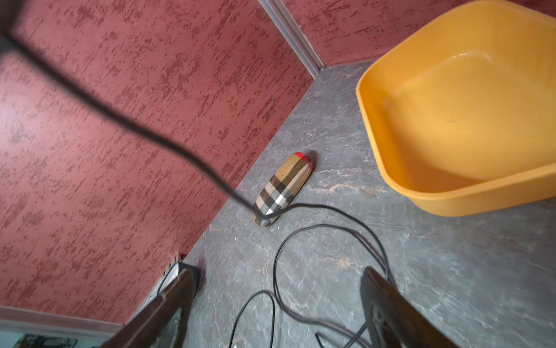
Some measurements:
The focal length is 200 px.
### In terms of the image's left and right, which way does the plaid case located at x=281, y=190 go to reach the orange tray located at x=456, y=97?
Right

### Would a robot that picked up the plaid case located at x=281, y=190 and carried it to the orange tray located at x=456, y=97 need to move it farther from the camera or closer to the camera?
Closer

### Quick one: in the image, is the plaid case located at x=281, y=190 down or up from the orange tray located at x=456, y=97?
Down

